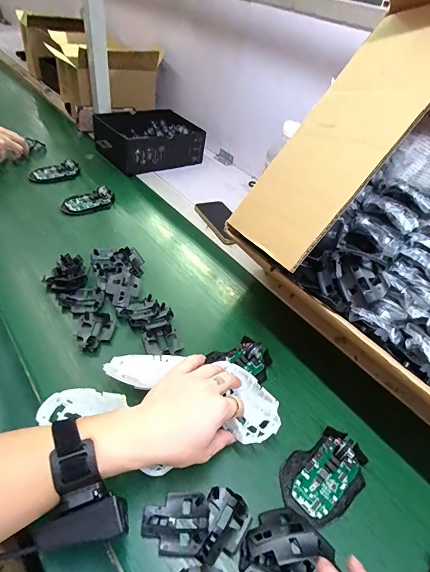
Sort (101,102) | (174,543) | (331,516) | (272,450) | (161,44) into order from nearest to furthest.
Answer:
(174,543), (331,516), (272,450), (101,102), (161,44)

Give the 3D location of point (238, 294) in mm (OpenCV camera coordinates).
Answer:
(42, 15, 621)

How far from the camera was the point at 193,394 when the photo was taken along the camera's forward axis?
36.1 centimetres

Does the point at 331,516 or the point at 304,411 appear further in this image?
the point at 304,411

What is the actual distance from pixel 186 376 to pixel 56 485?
0.15 m

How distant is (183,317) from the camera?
0.54 meters

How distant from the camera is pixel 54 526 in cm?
29.3

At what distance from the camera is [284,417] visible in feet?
1.49

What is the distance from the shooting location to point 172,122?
3.252 feet

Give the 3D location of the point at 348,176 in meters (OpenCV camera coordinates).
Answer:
(0.142, -0.117, 0.373)

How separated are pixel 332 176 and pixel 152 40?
0.92 m

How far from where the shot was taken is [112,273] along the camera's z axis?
1.930ft

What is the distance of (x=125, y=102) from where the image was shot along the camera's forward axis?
98.3 centimetres

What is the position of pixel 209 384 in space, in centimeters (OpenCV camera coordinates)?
(-0.5, 10.6, 37.4)

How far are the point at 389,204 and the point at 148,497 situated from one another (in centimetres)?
44.5

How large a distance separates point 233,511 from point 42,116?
1.18m

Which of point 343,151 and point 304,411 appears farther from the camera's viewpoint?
point 304,411

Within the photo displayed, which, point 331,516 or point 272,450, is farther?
point 272,450

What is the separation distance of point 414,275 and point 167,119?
81.2cm

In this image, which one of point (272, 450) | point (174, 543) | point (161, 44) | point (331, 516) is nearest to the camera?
point (174, 543)

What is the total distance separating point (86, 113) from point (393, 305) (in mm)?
892

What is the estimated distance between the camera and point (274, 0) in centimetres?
100.6

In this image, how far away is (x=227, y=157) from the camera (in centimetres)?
98.6
